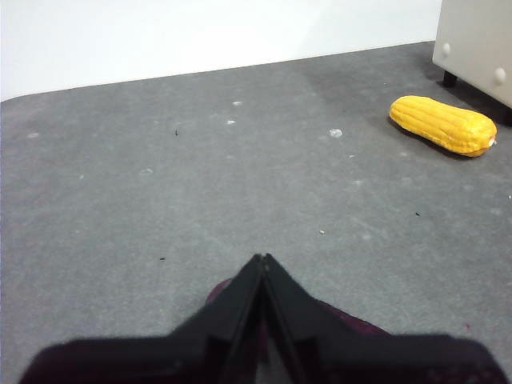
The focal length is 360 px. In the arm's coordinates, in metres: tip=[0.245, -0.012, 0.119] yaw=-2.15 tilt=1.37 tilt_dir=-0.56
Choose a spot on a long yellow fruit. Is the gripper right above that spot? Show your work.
Long yellow fruit: at (462, 131)
Going straight down, the gripper lands: below the image
Error right in the image ≈ 0.192 m
Error up in the image ≈ 0.250 m
Image right, in the arm's axes = (cos(yaw), sin(yaw)) = (cos(-2.15), sin(-2.15)) = (-0.547, -0.837)
Image up, in the arm's axes = (-sin(yaw), cos(yaw)) = (0.837, -0.547)
Move = error right · image right + error up · image up = 0.192 · (-0.547, -0.837) + 0.250 · (0.837, -0.547) = (0.104, -0.297) m
Target = tip + move = (0.245, -0.012) + (0.104, -0.297) = (0.349, -0.309) m
Distance to move = √(0.104² + (-0.297)²) = 0.315 m
Lined up (within 0.02 m)? 0.315 ≥ 0.02, so no
